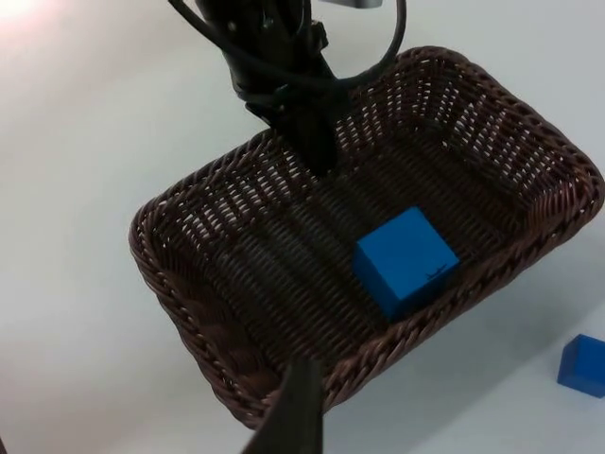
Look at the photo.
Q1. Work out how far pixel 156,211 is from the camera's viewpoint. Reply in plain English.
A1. The distance between the lens and pixel 156,211 is 16.0 in.

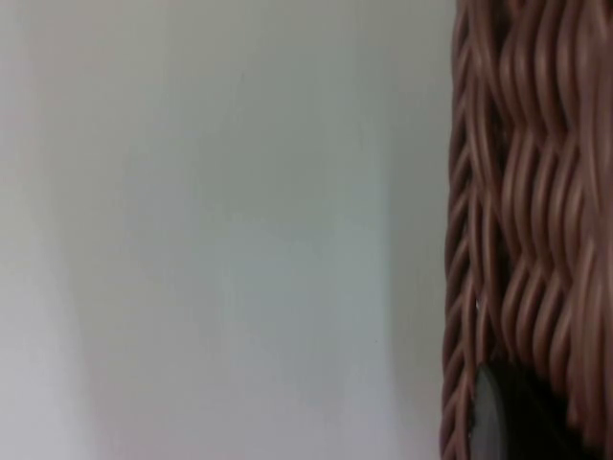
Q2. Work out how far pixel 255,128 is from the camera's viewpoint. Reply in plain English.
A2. The distance between the lens and pixel 255,128 is 8.6 in.

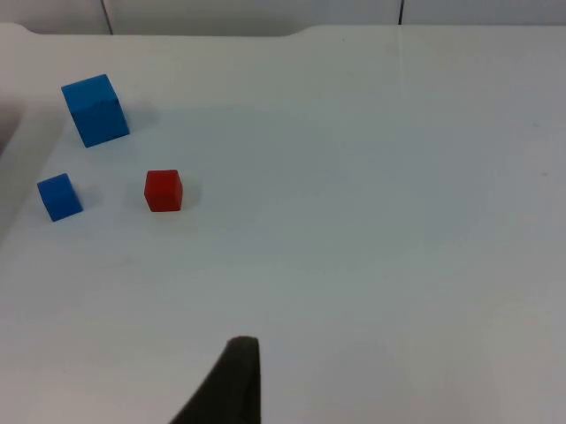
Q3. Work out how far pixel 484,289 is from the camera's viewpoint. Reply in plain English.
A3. The distance between the lens and pixel 484,289 is 17.8 in.

